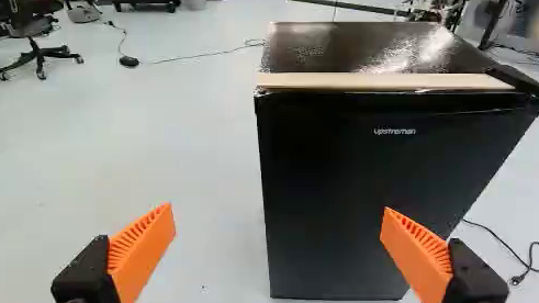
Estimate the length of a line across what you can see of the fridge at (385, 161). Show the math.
True span ≈ 46.2 cm
Endpoints: (260, 161), (504, 161)
Span in the image = 504 − 260 = 244 px
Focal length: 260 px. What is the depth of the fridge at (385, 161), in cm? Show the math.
Depth = focal length × true span ÷ span in the image = 260 × 46.2 ÷ 244 = 49.2 cm
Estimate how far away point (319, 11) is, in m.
3.979
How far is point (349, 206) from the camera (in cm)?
58.3
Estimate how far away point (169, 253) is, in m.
1.030
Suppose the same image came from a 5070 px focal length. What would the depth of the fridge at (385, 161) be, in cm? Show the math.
Depth = focal length × true span ÷ span in the image = 5070 × 46.2 ÷ 244 = 960.0 cm
